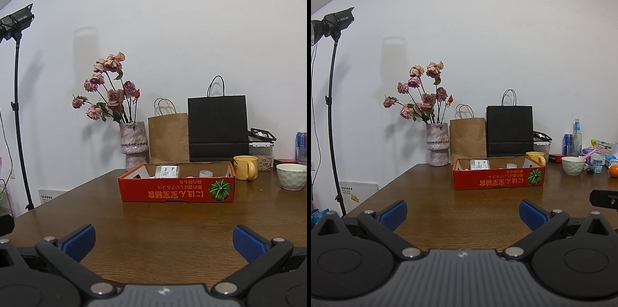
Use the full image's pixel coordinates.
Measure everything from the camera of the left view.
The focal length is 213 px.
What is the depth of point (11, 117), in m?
1.394
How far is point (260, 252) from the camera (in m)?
0.094
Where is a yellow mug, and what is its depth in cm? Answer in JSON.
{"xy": [245, 167], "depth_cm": 73.5}
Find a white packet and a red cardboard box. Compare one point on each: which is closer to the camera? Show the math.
White packet: pixel (168, 171), depth ≈ 76.1 cm
Red cardboard box: pixel (177, 191), depth ≈ 57.9 cm
Comparison: 57.9 < 76.1
Closer to the camera: red cardboard box
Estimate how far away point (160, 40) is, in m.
0.933
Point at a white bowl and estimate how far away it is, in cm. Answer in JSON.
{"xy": [293, 176], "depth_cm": 56.1}
